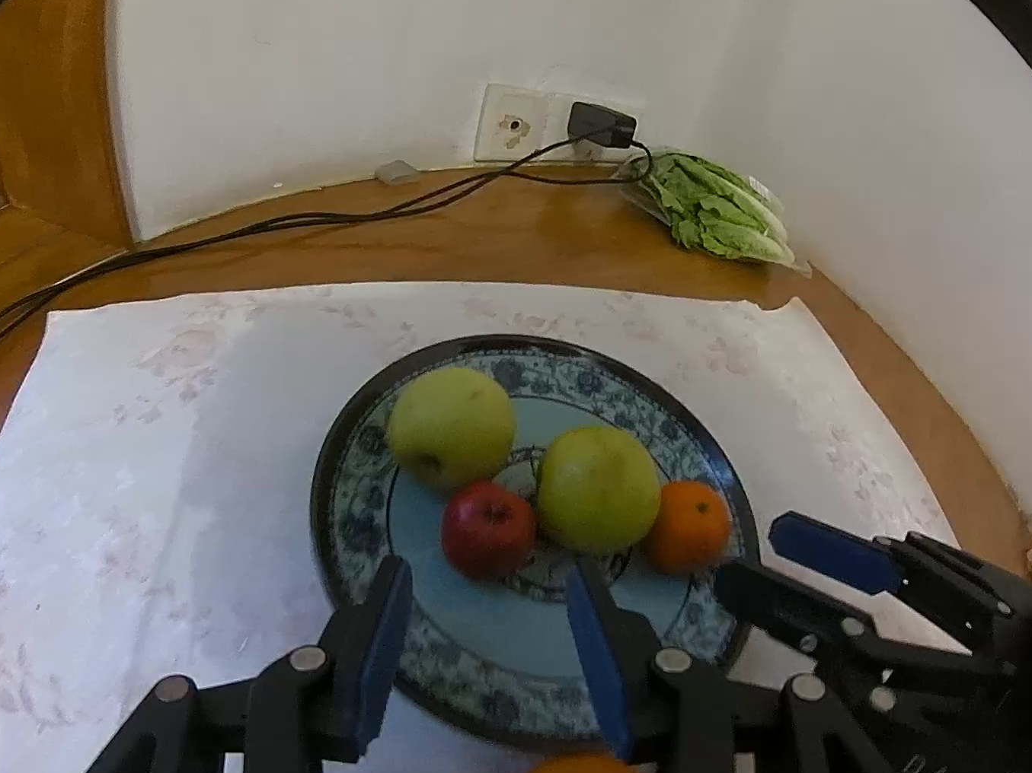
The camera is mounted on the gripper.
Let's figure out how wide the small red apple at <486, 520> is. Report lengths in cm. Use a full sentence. The physical width of the small red apple at <486, 520> comes out to 3.0 cm.
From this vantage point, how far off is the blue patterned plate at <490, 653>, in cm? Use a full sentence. The camera is separated from the blue patterned plate at <490, 653> by 14.2 cm.
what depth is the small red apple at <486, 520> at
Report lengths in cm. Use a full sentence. The estimated depth of the small red apple at <486, 520> from the camera is 14.1 cm.
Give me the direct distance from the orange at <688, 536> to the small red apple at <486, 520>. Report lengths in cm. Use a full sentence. Taking depth into account, the orange at <688, 536> and the small red apple at <486, 520> are 7.4 cm apart.
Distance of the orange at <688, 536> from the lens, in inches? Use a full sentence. The z-distance from the camera to the orange at <688, 536> is 6.2 in.
